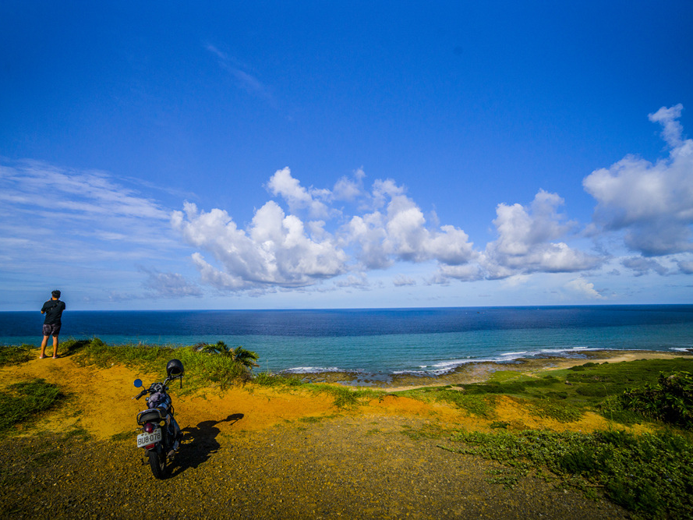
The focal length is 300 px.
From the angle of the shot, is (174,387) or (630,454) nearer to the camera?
(630,454)

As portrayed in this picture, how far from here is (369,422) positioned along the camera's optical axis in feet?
32.7

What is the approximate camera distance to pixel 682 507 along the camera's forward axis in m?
5.63

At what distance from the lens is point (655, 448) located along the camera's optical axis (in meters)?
7.52

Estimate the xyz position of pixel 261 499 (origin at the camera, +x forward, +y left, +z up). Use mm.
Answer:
(5560, 1612, -4502)

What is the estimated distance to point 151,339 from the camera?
181ft

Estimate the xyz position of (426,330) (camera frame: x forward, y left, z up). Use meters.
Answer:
(81.24, -20.63, -19.07)

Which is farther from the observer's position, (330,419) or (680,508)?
(330,419)

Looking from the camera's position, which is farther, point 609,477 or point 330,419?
point 330,419

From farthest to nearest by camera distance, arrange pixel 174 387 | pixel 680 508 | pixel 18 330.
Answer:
pixel 18 330, pixel 174 387, pixel 680 508

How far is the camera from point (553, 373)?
3127 centimetres

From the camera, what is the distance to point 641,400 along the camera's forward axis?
11.8m

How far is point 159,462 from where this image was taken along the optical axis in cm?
592

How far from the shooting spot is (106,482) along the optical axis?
5.74m

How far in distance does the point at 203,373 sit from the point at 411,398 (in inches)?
355

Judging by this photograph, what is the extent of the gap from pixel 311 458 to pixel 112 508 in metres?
3.95

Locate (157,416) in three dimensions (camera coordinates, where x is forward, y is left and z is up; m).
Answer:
(6.07, 3.95, -3.29)

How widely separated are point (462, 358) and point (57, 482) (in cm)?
4281

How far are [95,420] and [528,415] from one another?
1456 centimetres

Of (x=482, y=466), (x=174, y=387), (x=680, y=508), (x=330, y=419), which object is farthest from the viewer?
(x=174, y=387)

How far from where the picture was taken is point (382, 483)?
20.7 feet

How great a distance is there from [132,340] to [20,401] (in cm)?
5136

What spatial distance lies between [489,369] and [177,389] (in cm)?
3289
